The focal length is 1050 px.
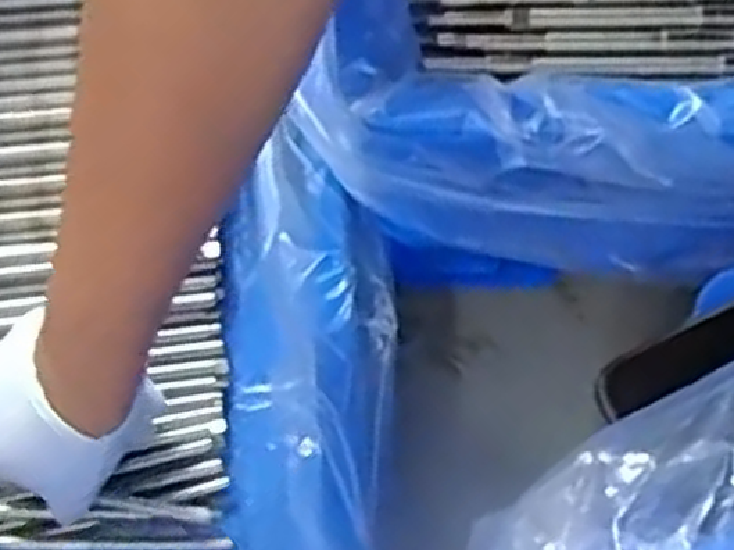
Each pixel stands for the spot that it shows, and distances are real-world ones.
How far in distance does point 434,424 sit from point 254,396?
0.327 feet

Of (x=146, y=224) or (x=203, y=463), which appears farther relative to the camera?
(x=203, y=463)

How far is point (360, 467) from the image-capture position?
46.1 centimetres

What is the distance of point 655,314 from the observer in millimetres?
588

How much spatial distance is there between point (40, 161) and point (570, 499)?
0.421 meters

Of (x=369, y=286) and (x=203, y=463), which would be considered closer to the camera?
(x=369, y=286)

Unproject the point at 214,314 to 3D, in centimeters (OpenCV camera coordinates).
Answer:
(-8.3, 2.2, 57.2)

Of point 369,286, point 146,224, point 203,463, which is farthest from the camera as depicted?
point 203,463

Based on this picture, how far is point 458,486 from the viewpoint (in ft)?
1.859

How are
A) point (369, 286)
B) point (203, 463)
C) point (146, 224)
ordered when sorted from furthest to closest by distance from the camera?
point (203, 463)
point (369, 286)
point (146, 224)

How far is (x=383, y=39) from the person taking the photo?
1.439 ft

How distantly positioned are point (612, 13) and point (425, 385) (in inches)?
9.29

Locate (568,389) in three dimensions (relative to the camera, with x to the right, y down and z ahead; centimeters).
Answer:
(11.2, 6.4, 58.3)

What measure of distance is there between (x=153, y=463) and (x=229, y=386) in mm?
57

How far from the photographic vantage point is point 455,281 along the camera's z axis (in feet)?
1.890

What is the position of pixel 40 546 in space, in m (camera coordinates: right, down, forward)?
(-0.170, 0.141, 0.537)

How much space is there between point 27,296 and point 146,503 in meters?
0.134

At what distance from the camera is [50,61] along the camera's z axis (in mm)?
597

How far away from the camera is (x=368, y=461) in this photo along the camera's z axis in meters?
0.462

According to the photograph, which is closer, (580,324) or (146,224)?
(146,224)

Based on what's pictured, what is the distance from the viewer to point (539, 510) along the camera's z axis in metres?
0.272

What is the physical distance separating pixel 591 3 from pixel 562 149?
0.070 metres

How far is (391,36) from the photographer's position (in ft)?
1.448
